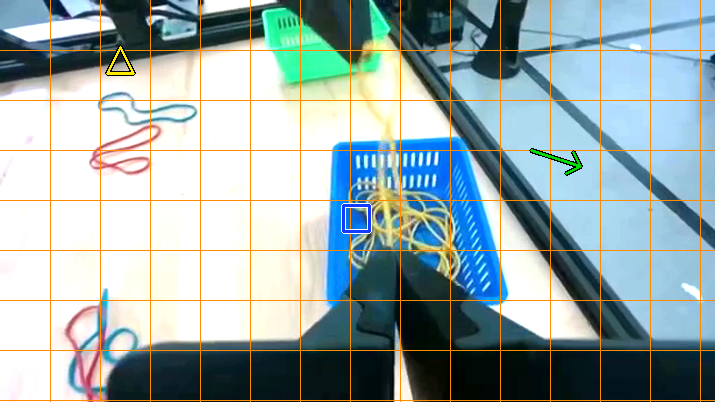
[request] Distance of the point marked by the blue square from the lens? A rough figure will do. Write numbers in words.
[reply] thirty-three centimetres
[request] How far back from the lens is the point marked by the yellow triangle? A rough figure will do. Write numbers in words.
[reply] fifty-three centimetres
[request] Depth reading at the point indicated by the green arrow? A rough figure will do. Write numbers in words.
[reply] one hundred fifty centimetres
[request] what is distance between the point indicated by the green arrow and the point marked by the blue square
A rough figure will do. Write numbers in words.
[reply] one hundred fifty centimetres
